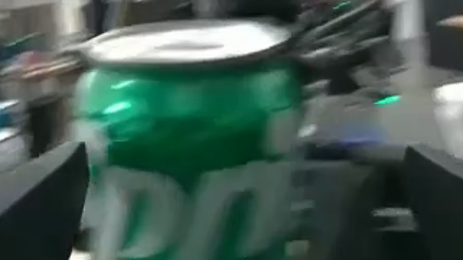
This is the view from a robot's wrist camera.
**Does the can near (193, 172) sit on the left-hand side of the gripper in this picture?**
yes

